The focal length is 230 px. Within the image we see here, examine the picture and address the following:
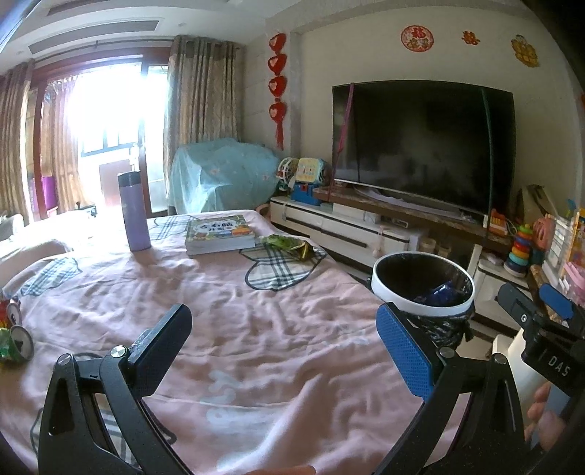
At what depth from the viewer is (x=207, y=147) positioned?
2047mm

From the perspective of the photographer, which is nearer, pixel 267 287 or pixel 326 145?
pixel 267 287

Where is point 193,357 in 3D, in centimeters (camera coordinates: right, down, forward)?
(-10.2, 13.5, 22.1)

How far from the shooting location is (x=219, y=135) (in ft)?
7.89

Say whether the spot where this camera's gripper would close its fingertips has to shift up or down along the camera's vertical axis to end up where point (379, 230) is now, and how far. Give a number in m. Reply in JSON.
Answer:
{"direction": "up", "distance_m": 0.090}

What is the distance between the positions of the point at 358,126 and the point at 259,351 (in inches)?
58.21

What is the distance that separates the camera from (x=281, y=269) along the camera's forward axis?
420 millimetres

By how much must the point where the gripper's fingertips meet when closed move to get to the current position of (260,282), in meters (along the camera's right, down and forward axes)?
(-0.035, 0.037, 0.249)

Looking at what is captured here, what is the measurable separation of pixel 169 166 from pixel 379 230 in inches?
82.27

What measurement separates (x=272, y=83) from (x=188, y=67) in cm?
106.8

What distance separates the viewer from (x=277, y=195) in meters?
1.90

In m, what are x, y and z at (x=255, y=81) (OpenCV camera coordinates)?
(-0.307, -1.841, 2.147)

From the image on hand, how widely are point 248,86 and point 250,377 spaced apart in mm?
2893

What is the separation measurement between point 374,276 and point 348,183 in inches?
49.59

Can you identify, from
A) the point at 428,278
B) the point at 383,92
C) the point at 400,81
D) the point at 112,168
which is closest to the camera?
the point at 428,278

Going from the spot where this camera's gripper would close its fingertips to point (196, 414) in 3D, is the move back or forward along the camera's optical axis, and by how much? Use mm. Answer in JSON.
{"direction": "forward", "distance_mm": 21}

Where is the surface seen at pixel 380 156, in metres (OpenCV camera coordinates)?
(0.621, -0.521, 1.254)

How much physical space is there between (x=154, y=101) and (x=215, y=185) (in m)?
1.47

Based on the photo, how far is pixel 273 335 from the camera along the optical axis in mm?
263

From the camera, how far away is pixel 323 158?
177.0cm

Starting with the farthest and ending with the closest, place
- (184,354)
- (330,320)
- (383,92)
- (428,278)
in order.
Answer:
(383,92), (428,278), (330,320), (184,354)

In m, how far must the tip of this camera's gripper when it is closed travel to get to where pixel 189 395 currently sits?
0.16

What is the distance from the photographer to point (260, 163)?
1.84m

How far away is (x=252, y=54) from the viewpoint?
2.04 m

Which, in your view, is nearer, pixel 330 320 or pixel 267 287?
pixel 330 320

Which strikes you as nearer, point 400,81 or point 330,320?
point 330,320

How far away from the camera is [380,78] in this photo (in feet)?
3.80
